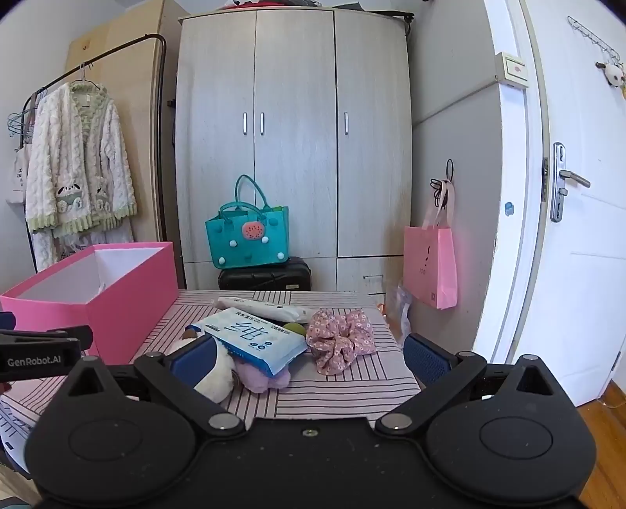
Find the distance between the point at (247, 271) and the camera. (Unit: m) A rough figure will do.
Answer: Approx. 1.05 m
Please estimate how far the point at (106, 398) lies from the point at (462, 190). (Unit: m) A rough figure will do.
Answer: Approx. 0.96 m
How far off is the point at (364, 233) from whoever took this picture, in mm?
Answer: Approx. 1245 mm
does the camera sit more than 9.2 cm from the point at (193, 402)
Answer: Nope
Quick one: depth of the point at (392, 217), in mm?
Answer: Approx. 1233 mm
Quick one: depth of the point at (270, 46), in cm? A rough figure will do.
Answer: Approx. 94 cm
